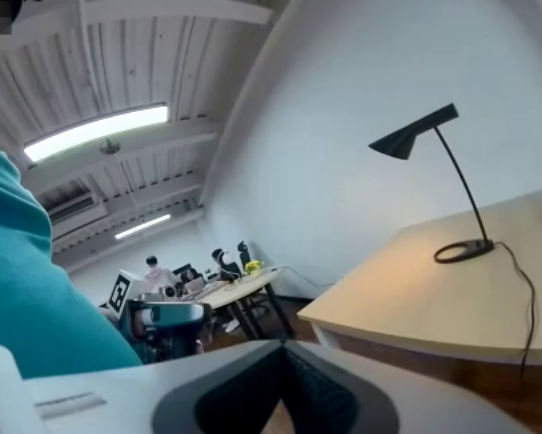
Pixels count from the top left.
[request] The spot at pixel (153,372) further away than the spot at pixel (296,356)?
[reply] No.
[request] Say the depth of the spot at pixel (320,374).
[reply] 6.7 cm.
[request] dist the spot at pixel (321,361) to the spot at pixel (219,377)?
[reply] 4.6 cm.
[request] What's the distance from my viewpoint to the spot at pixel (271,365)?
[reply] 8.3 cm.
[request] distance camera the spot at pixel (321,361)
[reply] 7.5 cm.
[request] how far apart the spot at pixel (296,356) and the spot at pixel (271,365)
[reply] 1.4 cm.
[request] how far the spot at pixel (320,374) from the spot at pixel (197,366)
[reply] 5.1 cm.
[request] From this vantage point, how far off is the spot at pixel (197,366)?
[reply] 6.8 cm.
